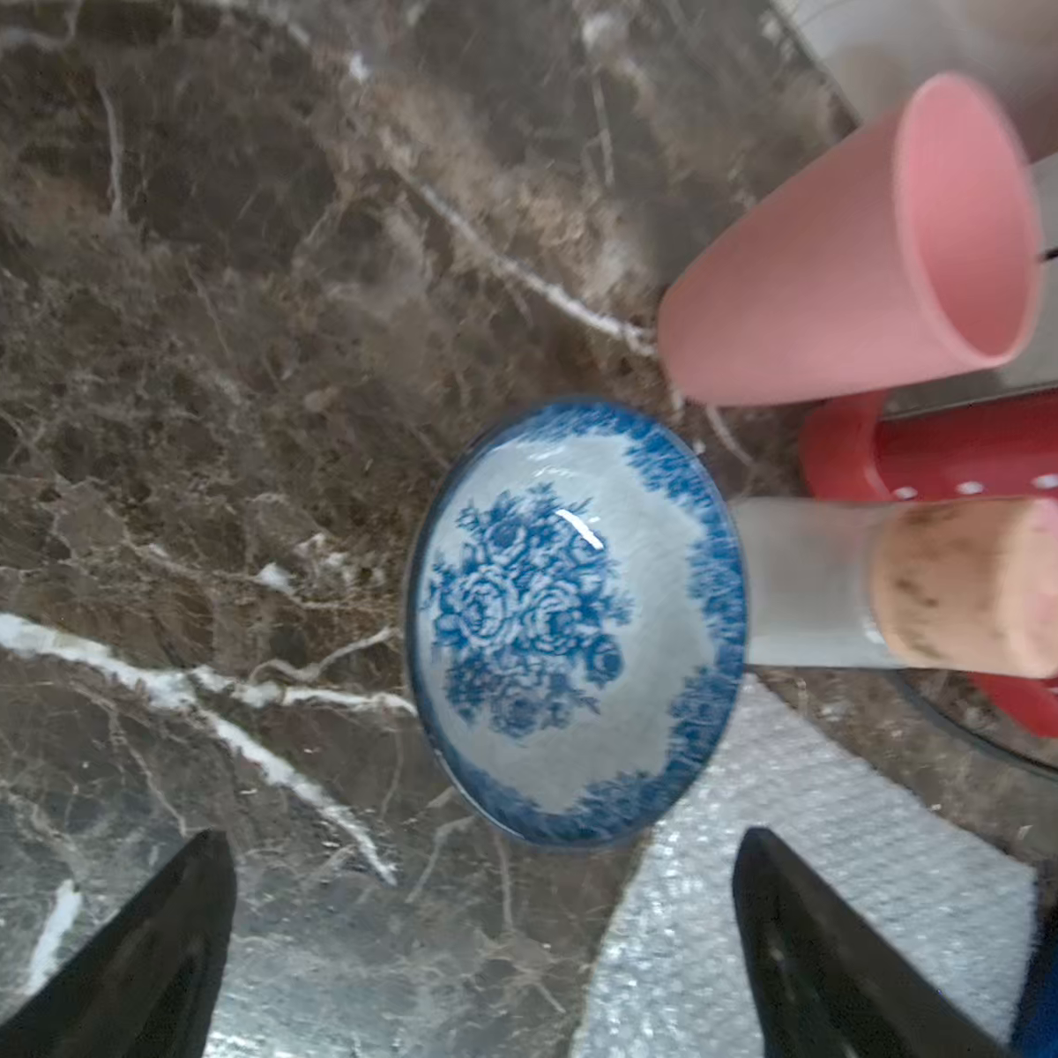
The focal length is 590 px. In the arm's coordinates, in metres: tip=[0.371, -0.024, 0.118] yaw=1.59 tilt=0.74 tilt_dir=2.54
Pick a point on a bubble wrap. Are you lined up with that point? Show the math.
Bubble wrap: at (942, 894)
Going straight down, the gripper lands at: (327, 734)
Error right in the picture ≈ 0.339 m
Error up in the picture ≈ -0.114 m
Picture right, in the arm's axes = (cos(yaw), sin(yaw)) = (cos(1.59), sin(1.59)) = (-0.019, 1.000)
Picture up, in the arm's axes = (-sin(yaw), cos(yaw)) = (-1.000, -0.019)
Move = error right × picture right + error up × picture up = 0.339 × (-0.019, 1.000) + (-0.114) × (-1.000, -0.019) = (0.108, 0.341) m
New position = tip + move = (0.371, -0.024) + (0.108, 0.341) = (0.479, 0.317) m
Length of the move = √(0.108² + 0.341²) = 0.358 m
Lined up (within 0.02 m)? 0.358 ≥ 0.02, so no
